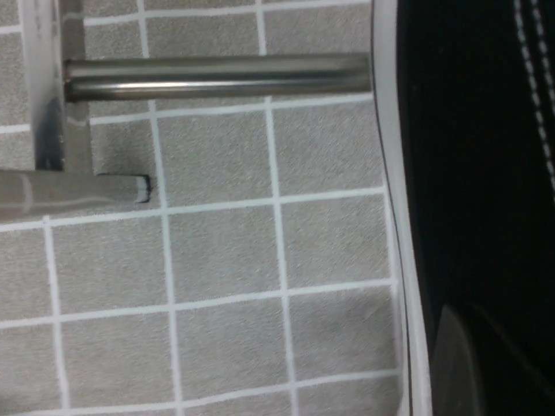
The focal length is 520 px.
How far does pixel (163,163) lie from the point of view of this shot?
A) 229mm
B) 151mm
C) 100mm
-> A
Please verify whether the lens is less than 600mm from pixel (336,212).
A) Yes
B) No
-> A
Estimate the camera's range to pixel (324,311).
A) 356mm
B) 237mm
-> B
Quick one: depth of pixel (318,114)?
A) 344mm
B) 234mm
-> B
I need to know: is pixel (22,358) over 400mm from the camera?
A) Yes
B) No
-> B
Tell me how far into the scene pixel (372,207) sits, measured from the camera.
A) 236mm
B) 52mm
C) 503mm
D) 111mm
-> A
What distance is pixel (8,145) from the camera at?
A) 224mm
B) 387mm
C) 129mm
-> A
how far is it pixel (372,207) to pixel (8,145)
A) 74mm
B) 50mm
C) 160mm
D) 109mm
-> C
